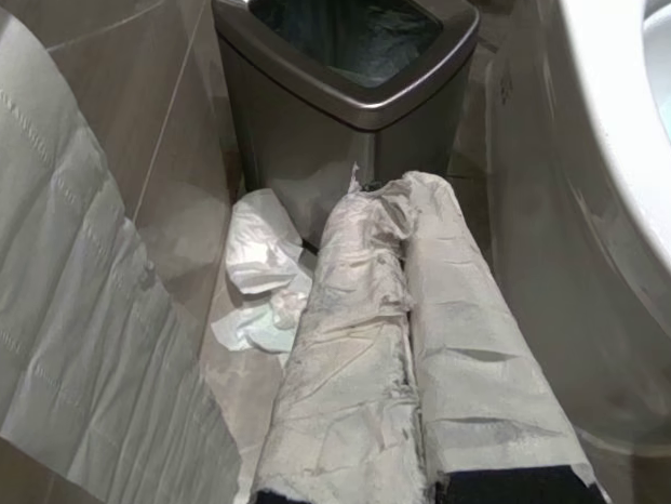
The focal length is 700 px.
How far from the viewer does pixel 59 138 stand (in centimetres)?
21.8

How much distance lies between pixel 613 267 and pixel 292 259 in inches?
18.19

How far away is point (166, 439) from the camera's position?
0.40 metres

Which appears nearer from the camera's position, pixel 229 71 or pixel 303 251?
pixel 229 71

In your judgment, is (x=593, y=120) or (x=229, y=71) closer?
(x=593, y=120)

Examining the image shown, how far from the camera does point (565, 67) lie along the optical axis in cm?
47.0

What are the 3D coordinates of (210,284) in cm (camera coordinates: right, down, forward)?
(-14.7, 3.8, 82.4)

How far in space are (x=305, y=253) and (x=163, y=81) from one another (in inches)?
12.94

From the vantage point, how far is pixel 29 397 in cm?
22.6

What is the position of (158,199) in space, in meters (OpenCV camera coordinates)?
(-0.155, -0.047, 0.615)

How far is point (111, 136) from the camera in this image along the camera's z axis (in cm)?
49.6

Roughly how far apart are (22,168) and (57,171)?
1.9cm

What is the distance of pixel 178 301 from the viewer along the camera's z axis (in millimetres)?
718

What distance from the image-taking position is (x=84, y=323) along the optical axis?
0.852ft

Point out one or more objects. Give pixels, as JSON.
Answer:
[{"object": "bin", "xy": [345, 58]}]

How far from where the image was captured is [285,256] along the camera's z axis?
33.07 inches

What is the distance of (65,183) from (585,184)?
1.070 ft

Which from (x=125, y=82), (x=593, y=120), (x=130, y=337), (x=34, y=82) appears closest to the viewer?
(x=34, y=82)
